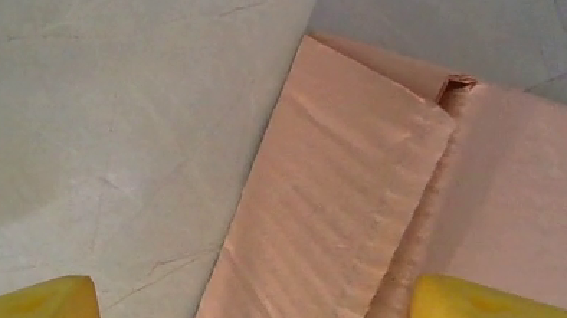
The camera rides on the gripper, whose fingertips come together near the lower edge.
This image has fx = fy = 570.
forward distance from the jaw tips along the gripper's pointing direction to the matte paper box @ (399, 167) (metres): 0.008
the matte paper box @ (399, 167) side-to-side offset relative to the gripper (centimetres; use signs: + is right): +2.3
